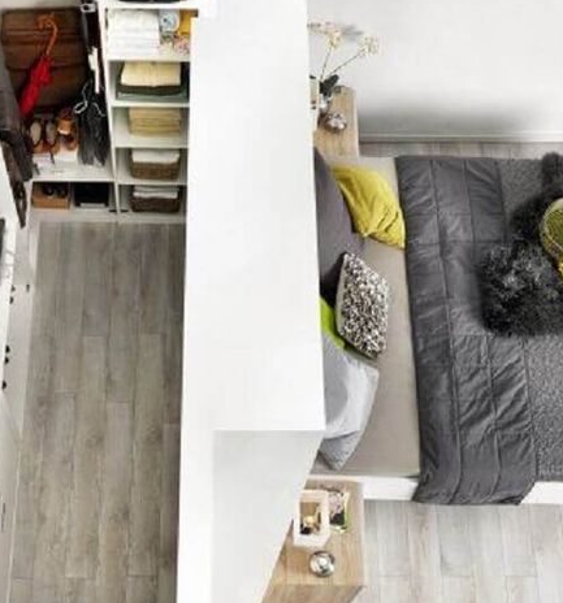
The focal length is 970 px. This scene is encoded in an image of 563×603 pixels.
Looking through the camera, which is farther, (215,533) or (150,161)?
(150,161)

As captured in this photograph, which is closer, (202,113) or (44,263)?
(202,113)

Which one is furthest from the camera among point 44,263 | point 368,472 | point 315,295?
point 44,263

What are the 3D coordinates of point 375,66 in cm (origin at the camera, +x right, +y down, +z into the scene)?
(37, -93, 393)

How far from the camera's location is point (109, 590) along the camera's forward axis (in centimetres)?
327

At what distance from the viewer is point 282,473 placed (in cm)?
212

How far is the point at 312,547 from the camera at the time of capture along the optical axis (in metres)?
2.99

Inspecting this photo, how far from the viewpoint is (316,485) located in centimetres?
311

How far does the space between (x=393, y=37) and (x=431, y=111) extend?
47 cm

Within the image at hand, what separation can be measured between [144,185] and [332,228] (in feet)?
2.96

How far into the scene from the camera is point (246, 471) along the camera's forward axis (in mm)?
2107

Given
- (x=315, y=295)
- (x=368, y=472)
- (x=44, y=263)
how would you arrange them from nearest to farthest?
(x=315, y=295) → (x=368, y=472) → (x=44, y=263)

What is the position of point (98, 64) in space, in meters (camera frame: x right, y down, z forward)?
(-0.58, -0.75, 3.11)

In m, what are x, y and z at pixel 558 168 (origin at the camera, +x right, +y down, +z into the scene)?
(1.01, -0.48, 3.55)

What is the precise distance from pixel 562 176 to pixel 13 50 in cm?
193

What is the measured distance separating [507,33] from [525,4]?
15 centimetres

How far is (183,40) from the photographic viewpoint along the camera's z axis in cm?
303

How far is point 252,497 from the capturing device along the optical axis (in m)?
2.22

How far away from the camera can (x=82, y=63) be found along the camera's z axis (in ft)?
10.8

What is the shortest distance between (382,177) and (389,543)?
1334mm

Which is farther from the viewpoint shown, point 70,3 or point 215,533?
point 70,3

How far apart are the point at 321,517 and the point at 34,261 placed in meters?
1.64

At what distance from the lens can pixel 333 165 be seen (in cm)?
353
